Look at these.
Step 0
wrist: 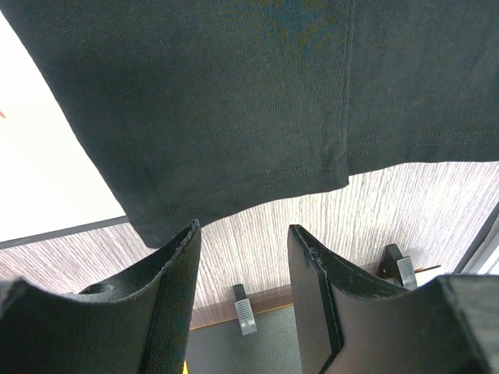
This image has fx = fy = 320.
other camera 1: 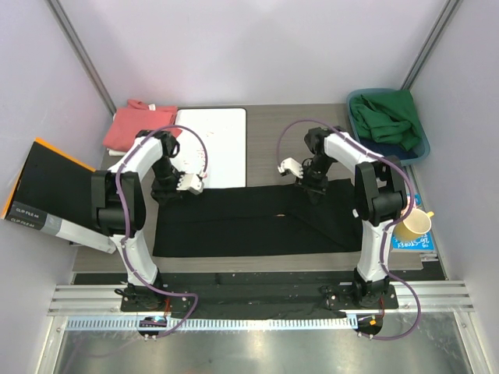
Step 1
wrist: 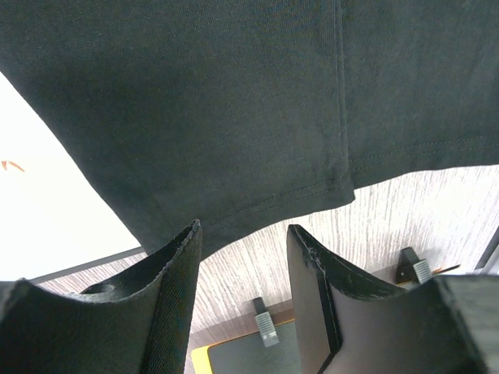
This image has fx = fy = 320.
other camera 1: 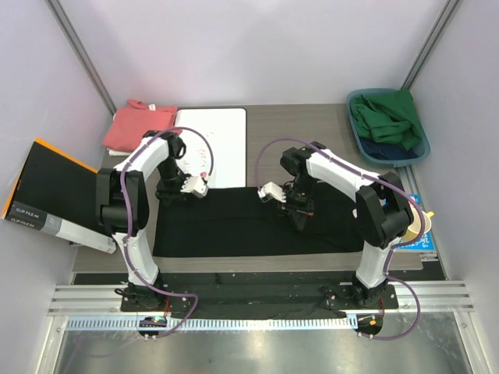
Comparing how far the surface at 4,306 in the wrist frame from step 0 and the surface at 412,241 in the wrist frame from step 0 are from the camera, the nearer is the surface at 4,306 in the wrist frame from step 0.
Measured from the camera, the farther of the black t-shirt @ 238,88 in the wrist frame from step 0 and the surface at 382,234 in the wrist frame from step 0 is the surface at 382,234 in the wrist frame from step 0.
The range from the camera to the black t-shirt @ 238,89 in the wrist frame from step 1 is 0.149 metres.
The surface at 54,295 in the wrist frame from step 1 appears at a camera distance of 0.040 metres.
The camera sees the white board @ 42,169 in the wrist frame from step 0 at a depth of 0.162 metres.
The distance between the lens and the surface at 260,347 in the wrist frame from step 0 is 0.277 metres.
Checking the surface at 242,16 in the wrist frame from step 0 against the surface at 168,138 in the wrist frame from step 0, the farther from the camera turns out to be the surface at 168,138 in the wrist frame from step 0.
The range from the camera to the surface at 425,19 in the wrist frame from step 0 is 0.145 metres.
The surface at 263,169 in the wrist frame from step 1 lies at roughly 0.183 metres from the camera.
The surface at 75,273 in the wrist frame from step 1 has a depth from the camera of 0.212 metres.
